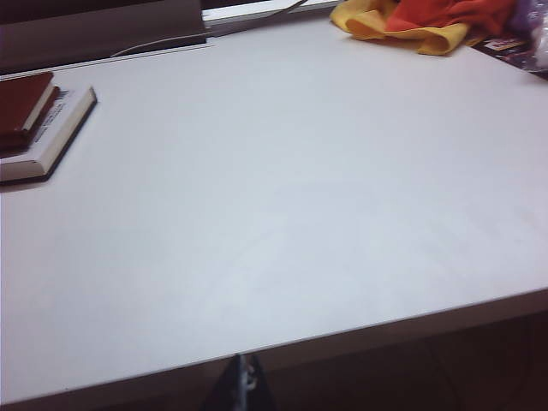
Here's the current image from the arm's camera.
Question: The point at (x=68, y=201) is how far from the camera (cm)? Write numbers in words.
Answer: thirty-four centimetres

Question: Now find how far the point at (x=443, y=131) is from the point at (x=520, y=282). In cm, please. Write numbers in words.
Answer: eighteen centimetres

Question: I'd like the distance from the camera to the point at (x=249, y=105). In cm, please. Write numbers in words.
Answer: forty-five centimetres

Question: delta depth the point at (x=206, y=217) vs the point at (x=128, y=365) (cm)? Write numbers in words.
Answer: nine centimetres

